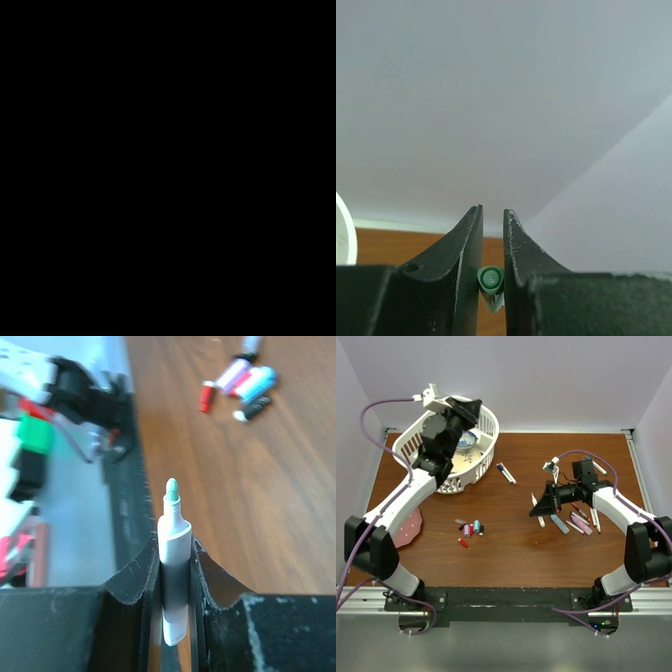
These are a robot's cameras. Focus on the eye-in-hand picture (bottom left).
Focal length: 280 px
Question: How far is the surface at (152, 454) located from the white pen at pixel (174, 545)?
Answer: The white pen at pixel (174, 545) lies at a distance from the surface at (152, 454) of about 37.0 cm.

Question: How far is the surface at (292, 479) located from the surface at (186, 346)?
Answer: The surface at (186, 346) lies at a distance from the surface at (292, 479) of about 30.0 cm.

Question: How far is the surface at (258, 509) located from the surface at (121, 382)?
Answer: The surface at (121, 382) lies at a distance from the surface at (258, 509) of about 43.0 cm.

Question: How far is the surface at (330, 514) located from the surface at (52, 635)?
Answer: The surface at (52, 635) lies at a distance from the surface at (330, 514) of about 25.5 cm.

